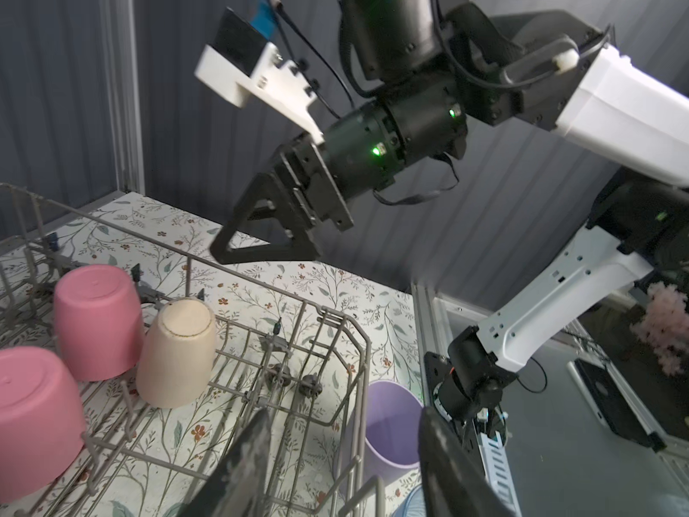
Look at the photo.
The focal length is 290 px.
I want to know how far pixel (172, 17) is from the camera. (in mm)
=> 528 mm.
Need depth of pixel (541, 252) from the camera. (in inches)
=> Around 26.5 in.
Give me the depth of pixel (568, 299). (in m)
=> About 0.350 m.
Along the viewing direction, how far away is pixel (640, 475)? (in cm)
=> About 51.9 cm.
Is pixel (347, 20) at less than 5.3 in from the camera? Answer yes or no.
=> no
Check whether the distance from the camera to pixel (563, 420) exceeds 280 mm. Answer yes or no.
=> yes
